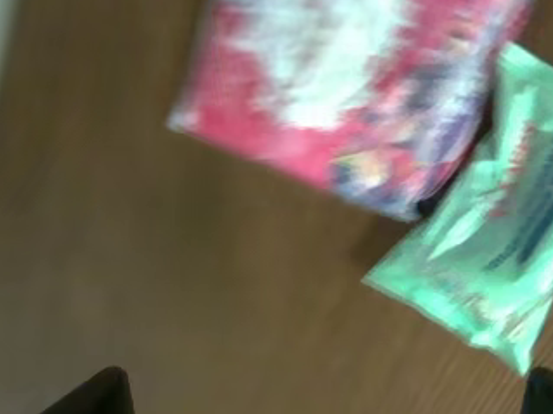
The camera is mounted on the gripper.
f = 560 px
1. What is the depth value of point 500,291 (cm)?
approx. 21.9cm
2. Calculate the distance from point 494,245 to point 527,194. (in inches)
approx. 1.0in
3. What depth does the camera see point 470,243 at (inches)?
approx. 9.0in
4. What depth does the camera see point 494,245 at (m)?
approx. 0.224m
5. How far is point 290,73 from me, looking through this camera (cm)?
approx. 23.0cm
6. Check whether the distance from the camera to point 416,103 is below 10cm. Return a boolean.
false
